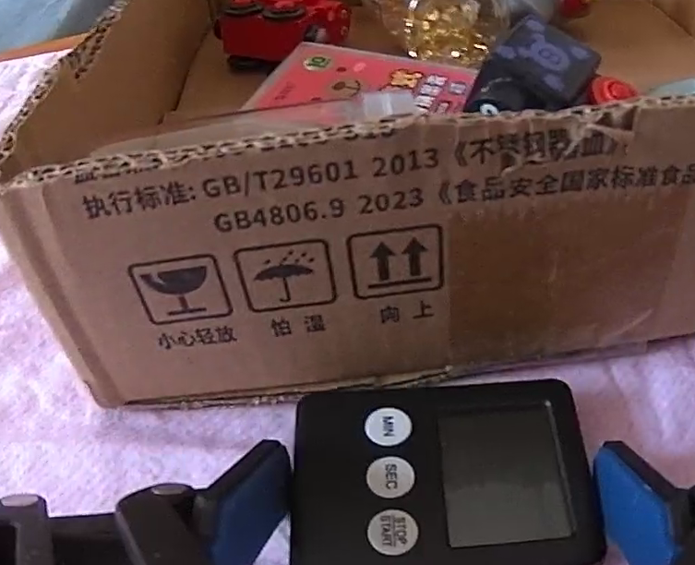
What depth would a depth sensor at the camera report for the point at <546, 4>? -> It's 268mm away.
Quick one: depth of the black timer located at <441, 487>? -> About 142mm.
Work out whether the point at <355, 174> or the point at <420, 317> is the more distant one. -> The point at <420, 317>, by depth.
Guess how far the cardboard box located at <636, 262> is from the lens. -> Around 153mm.
